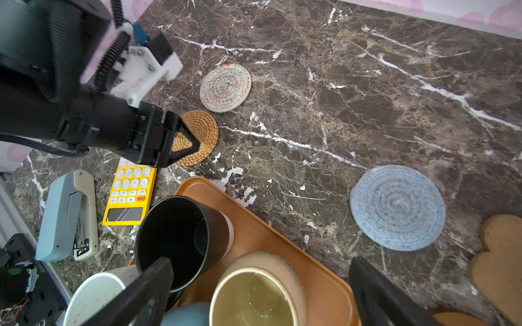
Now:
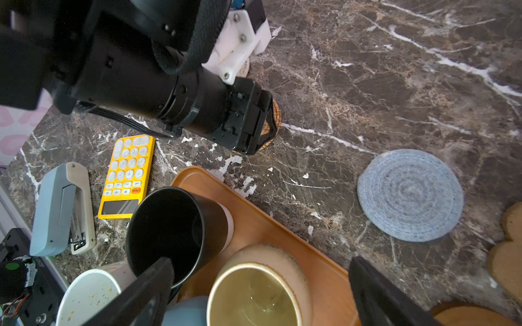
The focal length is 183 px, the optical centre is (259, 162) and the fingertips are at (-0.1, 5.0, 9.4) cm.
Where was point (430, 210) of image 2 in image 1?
[415, 221]
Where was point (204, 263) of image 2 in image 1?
[207, 267]
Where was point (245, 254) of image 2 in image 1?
[245, 260]
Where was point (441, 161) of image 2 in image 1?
[425, 177]
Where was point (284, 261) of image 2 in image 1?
[282, 267]
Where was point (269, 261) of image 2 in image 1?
[268, 266]
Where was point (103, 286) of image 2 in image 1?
[108, 291]
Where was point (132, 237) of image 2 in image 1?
[140, 241]
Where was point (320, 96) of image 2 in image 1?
[316, 114]
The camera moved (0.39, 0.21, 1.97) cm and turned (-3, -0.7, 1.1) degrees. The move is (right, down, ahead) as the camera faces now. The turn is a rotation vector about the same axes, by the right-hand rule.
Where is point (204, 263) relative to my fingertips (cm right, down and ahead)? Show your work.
In image 1: (207, 267)
Lens distortion: small
With the camera's turn undone = (207, 267) rotated by (3, 0.7, -1.1) degrees = (213, 255)
Disparity in x = 213 − 204 = 9 px, too small to triangulate
Depth by eye ≈ 18.1 cm
Right of the camera ≈ -5.5 cm
Down from the camera ≈ 9.3 cm
From the fingertips = (right, down, depth) − fingertips = (-5.5, 9.3, 18.1) − (-0.1, 5.0, 9.4) = (-5.4, 4.3, 8.7) cm
Between the fingers? no
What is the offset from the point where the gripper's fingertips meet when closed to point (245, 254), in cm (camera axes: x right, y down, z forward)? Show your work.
In image 1: (245, 260)
Lens distortion: small
With the camera's turn undone = (245, 260) rotated by (3, 0.7, -1.1) degrees = (249, 248)
Disparity in y = 248 − 254 = -6 px, too small to triangulate
Depth by eye ≈ 18.2 cm
Right of the camera ≈ -1.4 cm
Down from the camera ≈ 8.5 cm
From the fingertips = (right, down, depth) − fingertips = (-1.4, 8.5, 18.2) − (-0.1, 5.0, 9.4) = (-1.3, 3.5, 8.8) cm
Between the fingers? no
